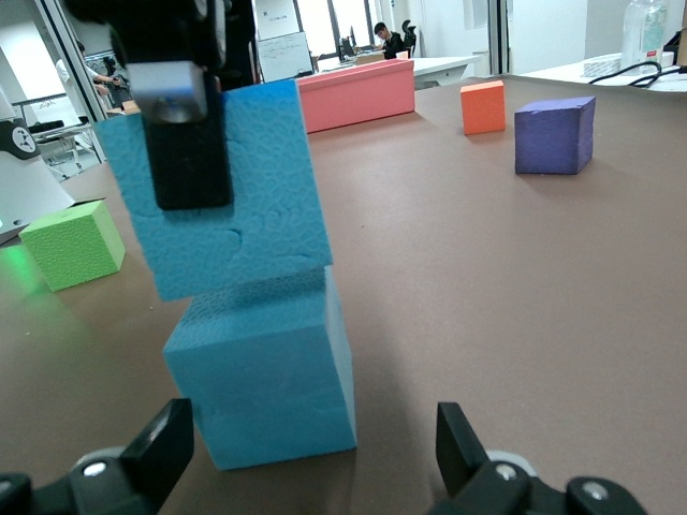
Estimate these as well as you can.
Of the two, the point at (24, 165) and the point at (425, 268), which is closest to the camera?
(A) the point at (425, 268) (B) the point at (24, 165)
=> A
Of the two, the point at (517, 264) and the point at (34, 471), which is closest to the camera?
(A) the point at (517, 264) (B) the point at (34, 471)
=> B
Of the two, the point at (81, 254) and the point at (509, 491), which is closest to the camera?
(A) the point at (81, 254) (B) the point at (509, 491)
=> B
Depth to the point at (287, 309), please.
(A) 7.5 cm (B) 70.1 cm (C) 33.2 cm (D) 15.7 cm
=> D
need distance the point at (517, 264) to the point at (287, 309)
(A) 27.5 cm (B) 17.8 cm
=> B
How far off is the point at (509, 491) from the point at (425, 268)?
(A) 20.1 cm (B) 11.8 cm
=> A
